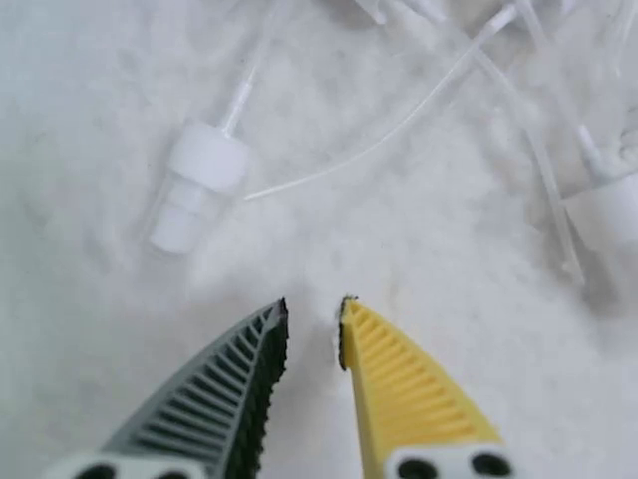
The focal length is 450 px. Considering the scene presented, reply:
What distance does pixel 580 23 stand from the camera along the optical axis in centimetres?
14.2

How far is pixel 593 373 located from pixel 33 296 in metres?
0.18

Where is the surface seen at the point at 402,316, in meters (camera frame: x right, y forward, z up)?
(0.029, 0.143, -0.026)

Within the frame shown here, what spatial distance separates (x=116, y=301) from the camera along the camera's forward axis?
149mm

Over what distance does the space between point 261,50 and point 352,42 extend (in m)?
0.03

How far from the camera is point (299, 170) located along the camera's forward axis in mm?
148

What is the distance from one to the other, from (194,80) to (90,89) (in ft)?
0.12

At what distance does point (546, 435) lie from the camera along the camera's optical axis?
0.455ft

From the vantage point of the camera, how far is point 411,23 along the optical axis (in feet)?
0.48

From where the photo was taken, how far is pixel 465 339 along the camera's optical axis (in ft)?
0.47

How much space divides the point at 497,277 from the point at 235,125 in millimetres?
97

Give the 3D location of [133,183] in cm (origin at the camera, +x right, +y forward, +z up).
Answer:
(-5.9, 15.1, 1.8)

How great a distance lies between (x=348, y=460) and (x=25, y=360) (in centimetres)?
11.0

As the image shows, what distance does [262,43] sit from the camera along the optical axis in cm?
15.1

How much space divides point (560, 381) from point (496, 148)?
0.246 feet

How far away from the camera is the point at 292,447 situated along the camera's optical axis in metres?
0.14

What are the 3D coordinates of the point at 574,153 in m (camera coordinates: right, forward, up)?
(0.083, 0.142, 0.026)

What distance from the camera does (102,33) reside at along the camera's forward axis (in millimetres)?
155
